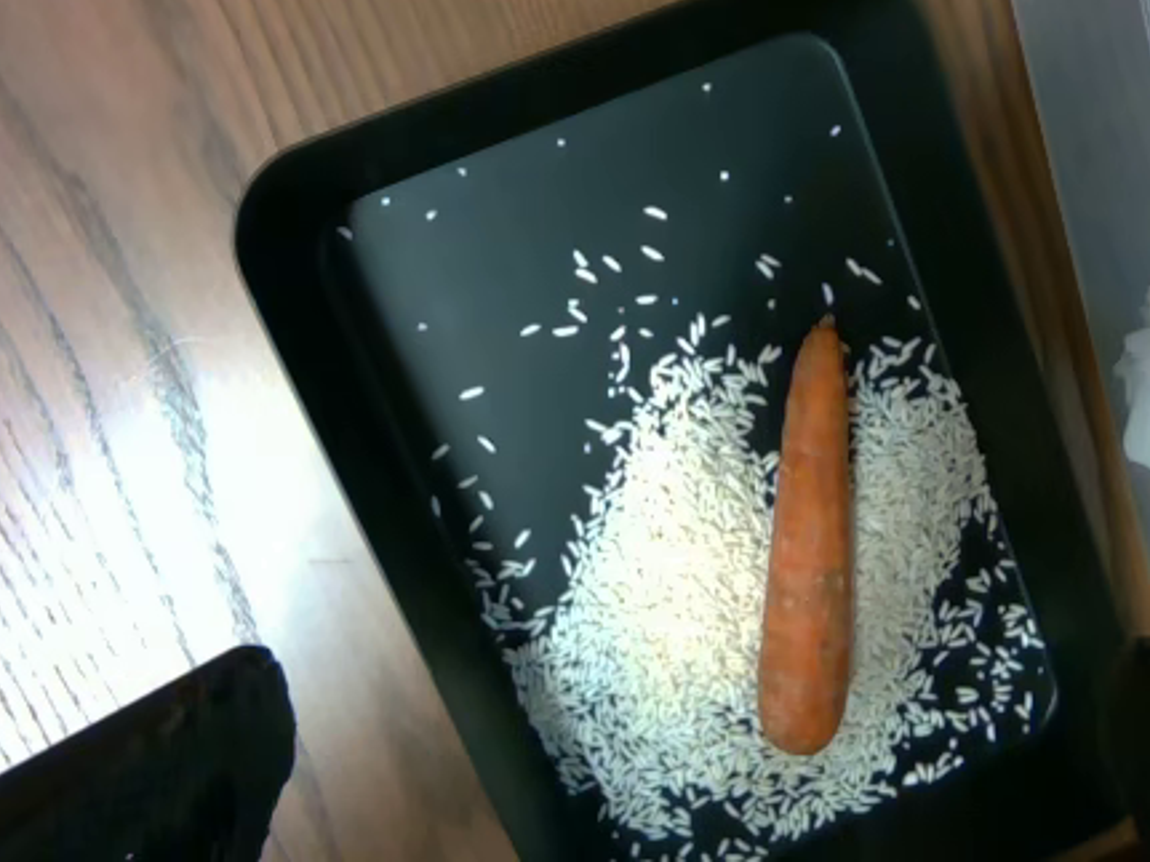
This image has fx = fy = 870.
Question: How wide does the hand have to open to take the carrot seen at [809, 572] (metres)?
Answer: 0.022 metres

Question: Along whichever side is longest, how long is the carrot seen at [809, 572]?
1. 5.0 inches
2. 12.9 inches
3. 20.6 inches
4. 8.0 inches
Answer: 1.

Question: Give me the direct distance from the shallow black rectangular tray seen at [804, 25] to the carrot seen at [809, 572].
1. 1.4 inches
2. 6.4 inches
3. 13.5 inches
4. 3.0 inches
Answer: 2.

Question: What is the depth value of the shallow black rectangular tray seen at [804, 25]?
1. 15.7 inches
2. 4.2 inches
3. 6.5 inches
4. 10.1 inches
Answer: 4.

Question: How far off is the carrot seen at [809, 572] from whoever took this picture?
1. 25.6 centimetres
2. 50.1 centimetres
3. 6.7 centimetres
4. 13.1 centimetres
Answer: 1.

